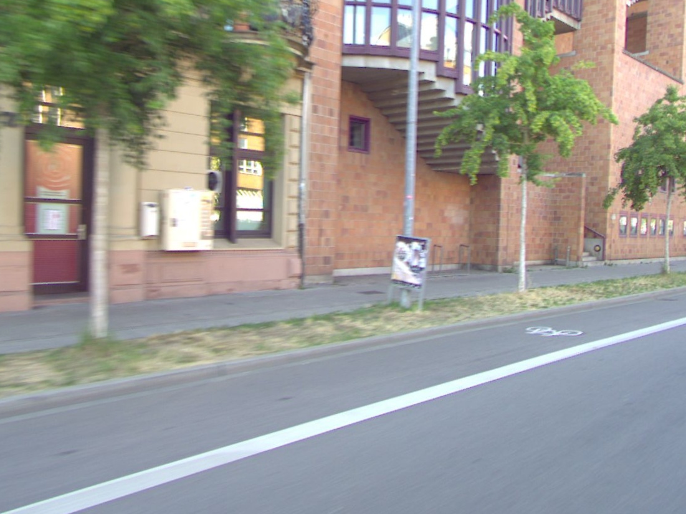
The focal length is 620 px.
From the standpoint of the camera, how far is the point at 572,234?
2430 cm

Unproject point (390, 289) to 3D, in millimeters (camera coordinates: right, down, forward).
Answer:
(944, 637, 13079)

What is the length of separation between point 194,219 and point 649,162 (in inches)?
617

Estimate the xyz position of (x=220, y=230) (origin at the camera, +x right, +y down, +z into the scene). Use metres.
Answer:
(-2.36, -0.48, 11.77)

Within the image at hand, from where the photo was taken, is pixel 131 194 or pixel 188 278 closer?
pixel 131 194

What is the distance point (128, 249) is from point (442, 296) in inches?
243

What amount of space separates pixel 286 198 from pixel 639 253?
20.7 metres

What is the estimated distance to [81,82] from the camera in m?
5.38

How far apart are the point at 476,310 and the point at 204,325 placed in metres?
5.40

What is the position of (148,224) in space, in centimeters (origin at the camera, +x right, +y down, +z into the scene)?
(-323, -52, 995)

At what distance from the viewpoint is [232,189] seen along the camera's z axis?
1172 centimetres

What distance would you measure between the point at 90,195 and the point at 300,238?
182 inches

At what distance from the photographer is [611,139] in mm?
25812

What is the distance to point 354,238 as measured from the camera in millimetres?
16120

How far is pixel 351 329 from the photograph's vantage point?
29.1 ft

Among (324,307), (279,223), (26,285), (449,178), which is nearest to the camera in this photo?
(26,285)

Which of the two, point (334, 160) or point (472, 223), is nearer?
point (334, 160)

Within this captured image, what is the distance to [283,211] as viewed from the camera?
12.6m

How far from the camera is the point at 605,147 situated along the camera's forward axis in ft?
85.0

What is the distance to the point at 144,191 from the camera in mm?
10047

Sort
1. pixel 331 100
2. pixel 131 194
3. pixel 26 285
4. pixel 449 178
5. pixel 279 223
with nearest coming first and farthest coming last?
1. pixel 26 285
2. pixel 131 194
3. pixel 279 223
4. pixel 331 100
5. pixel 449 178

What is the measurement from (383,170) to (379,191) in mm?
564

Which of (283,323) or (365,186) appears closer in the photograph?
(283,323)
